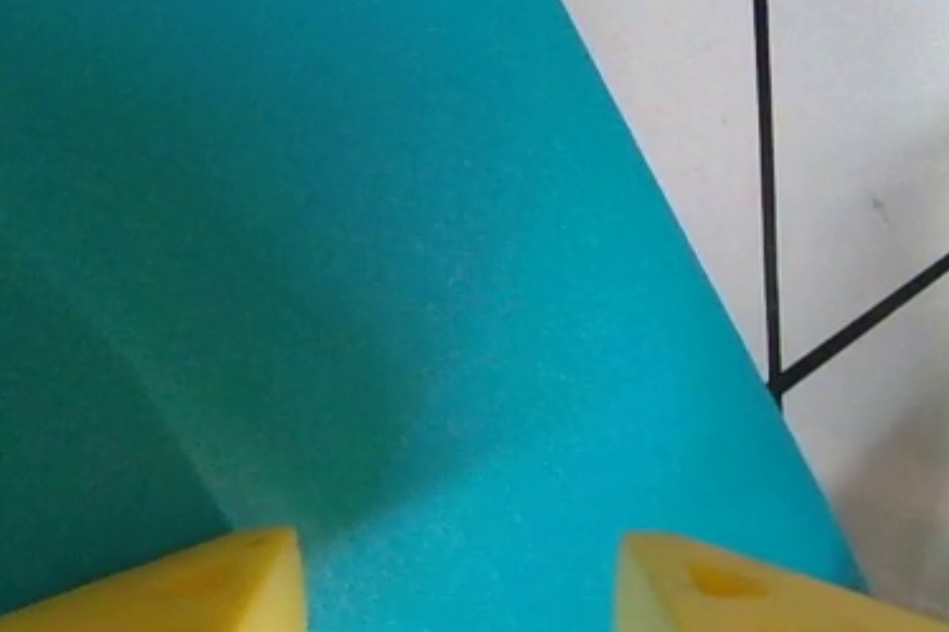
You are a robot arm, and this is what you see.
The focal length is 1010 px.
[request] Are you pointing at the paper at pixel <267, 234> closely enough that the miss is under 2 centimeters?
[reply] no
[request] Looking down the gripper's axis, how far ahead of the tips is the paper at pixel <267, 234> in centimetres? Leave out the unit.
[reply] 1.1
